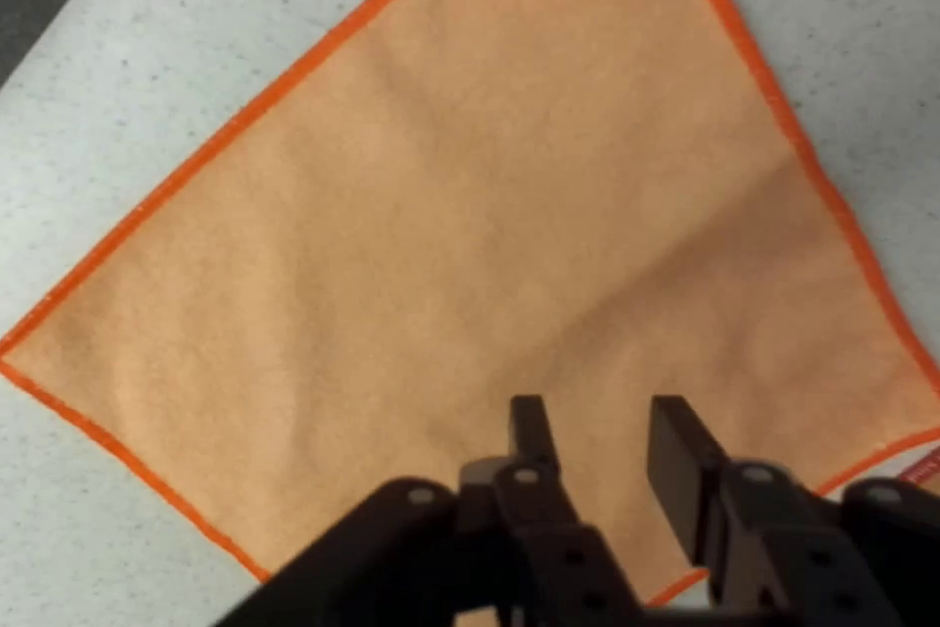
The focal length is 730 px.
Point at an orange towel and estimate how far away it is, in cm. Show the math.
Location: (456, 263)
Endpoints: (168, 501), (803, 135)
Span in pixels = sqrt((803 - 168)**2 + (501 - 135)**2) = 733 px
True span ~ 27.9 cm
Distance = focal length * true span / span in pixels = 730 * 27.9 / 733 = 27.8 cm
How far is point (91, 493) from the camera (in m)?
0.29
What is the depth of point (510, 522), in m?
0.11
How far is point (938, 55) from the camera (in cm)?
25.1
